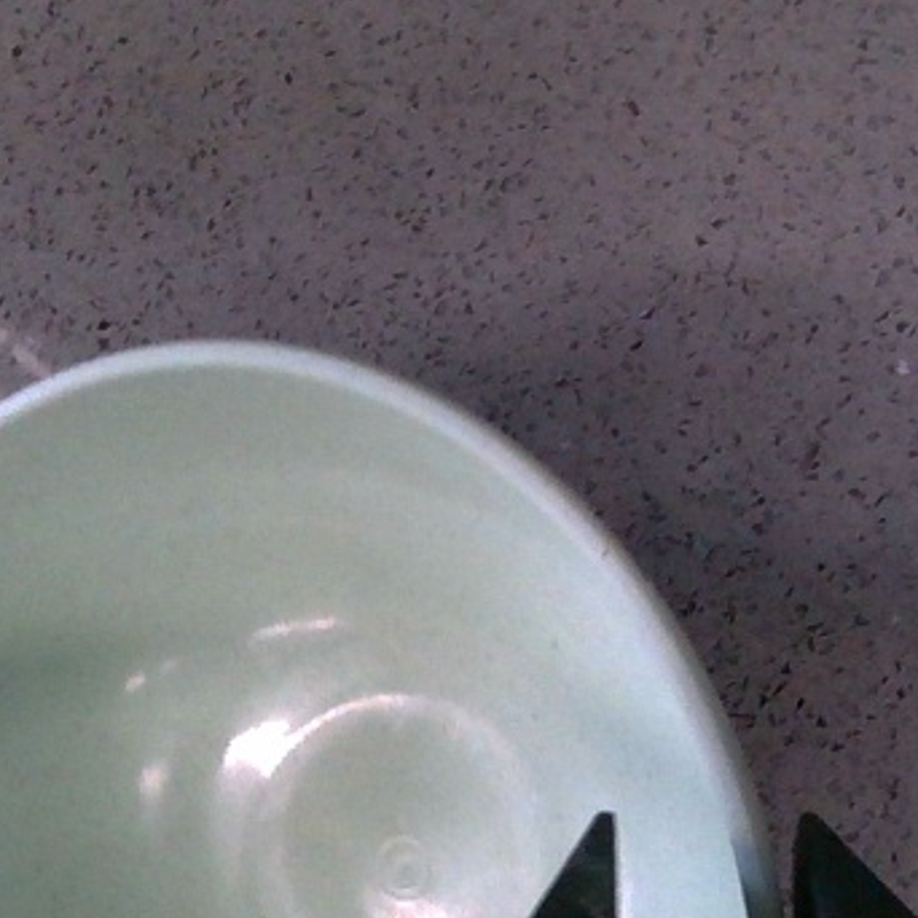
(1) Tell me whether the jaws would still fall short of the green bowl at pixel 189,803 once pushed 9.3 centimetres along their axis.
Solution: no
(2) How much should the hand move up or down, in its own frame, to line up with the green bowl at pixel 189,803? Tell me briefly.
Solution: Move 4.0 centimetres down.
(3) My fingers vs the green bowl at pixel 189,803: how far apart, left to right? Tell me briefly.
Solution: About 7.0 centimetres left, I think.
